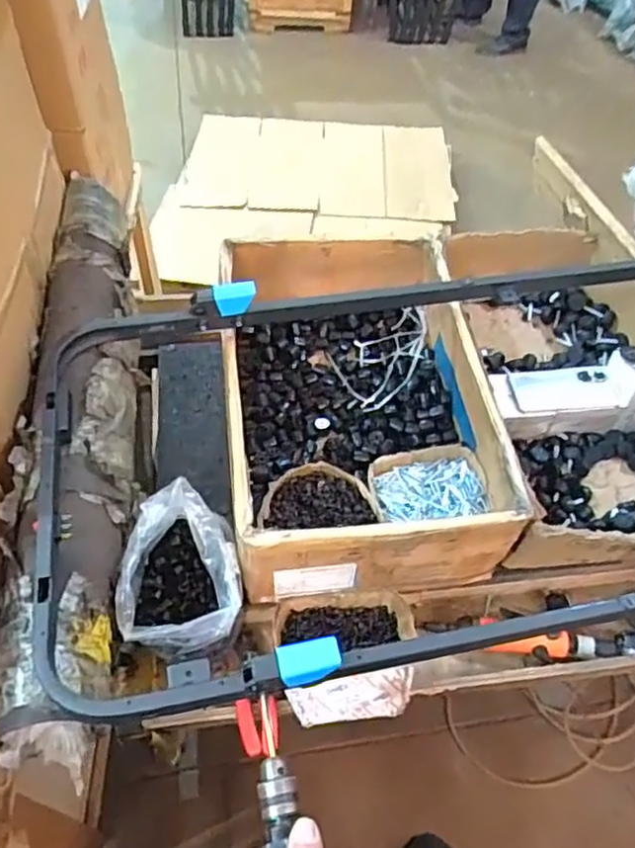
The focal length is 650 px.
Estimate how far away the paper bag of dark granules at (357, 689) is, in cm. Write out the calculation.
Edge pixels: (273, 634), (417, 634)
Physical size: about 17.3 cm
Size in pixels = 417 - 273 = 144 px
Depth = focal length * physical size / size in pixels = 650 * 17.3 / 144 = 78.1 cm
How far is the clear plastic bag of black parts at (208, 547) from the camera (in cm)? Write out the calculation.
Edge pixels: (179, 476), (179, 657)
Physical size: about 21.8 cm
Size in pixels = 657 - 476 = 181 px
Depth = focal length * physical size / size in pixels = 650 * 21.8 / 181 = 78.3 cm
